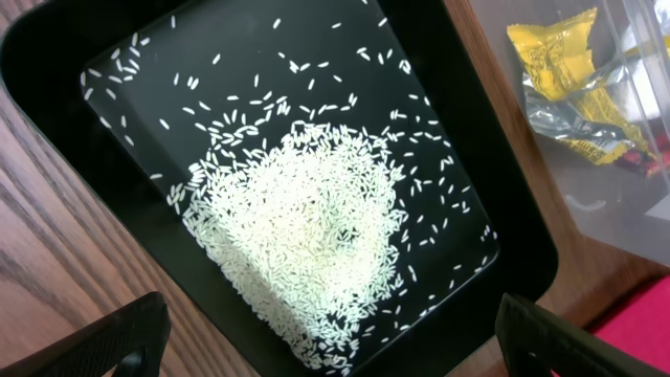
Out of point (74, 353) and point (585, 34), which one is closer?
point (74, 353)

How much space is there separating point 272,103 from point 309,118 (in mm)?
23

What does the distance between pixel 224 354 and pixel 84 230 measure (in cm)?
11.0

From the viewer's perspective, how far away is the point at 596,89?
0.19 m

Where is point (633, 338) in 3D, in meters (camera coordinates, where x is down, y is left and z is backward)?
(0.126, -0.252, -0.285)

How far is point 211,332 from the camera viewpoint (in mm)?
210

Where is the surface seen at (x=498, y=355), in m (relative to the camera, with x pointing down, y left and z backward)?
(0.134, -0.132, -0.273)

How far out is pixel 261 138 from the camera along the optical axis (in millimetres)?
195

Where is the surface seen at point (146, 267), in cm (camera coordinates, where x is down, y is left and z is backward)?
(4.5, 10.9, -19.5)

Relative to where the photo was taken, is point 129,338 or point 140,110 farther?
point 140,110

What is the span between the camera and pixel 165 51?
177 mm

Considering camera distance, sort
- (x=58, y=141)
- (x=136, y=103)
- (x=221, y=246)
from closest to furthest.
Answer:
(x=58, y=141)
(x=136, y=103)
(x=221, y=246)

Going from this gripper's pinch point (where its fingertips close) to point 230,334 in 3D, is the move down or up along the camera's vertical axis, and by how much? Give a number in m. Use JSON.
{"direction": "down", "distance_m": 0.040}

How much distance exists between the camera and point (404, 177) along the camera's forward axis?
0.22 metres

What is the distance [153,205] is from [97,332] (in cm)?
12.4

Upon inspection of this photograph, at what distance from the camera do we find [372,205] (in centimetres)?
21.9

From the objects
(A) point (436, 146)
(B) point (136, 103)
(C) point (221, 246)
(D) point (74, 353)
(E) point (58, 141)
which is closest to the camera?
(D) point (74, 353)

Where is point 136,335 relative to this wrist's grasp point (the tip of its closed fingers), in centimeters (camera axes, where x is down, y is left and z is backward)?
(0.1, 4.7, 1.5)

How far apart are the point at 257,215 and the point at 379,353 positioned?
133 mm

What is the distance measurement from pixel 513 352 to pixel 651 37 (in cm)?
14.4

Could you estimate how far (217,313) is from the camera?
17.4 centimetres

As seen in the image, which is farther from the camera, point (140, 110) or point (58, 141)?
point (140, 110)

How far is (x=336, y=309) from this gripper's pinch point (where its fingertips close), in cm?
13.7

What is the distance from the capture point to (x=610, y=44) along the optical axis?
159 mm

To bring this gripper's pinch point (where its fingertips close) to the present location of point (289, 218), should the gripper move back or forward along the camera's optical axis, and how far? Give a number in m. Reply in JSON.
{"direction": "forward", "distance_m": 0.111}

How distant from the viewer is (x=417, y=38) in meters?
0.20

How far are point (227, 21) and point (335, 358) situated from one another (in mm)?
220
